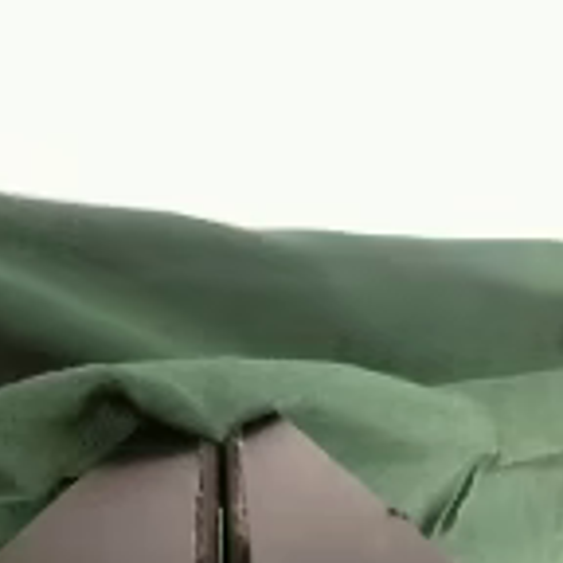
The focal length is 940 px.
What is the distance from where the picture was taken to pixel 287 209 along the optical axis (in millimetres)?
275

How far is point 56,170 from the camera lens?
0.728ft

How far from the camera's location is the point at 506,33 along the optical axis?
0.33m

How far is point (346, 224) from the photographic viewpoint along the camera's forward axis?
29.2cm

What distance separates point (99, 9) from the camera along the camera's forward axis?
22.2 cm
